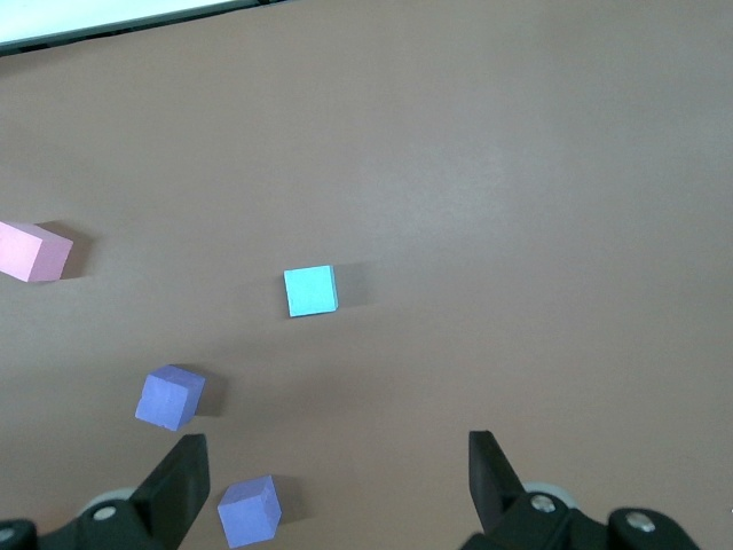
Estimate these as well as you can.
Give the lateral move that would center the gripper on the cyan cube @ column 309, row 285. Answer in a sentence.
The horizontal offset in the image from the tool tip to the cyan cube @ column 309, row 285 is 0.061 metres left.
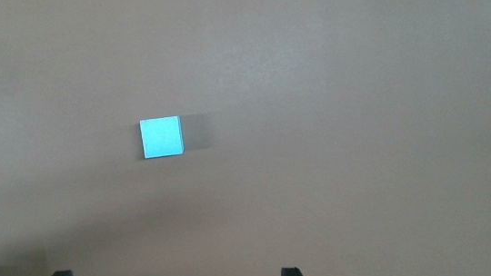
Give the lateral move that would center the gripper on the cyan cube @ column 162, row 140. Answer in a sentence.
The horizontal offset in the image from the tool tip to the cyan cube @ column 162, row 140 is 0.047 metres left.
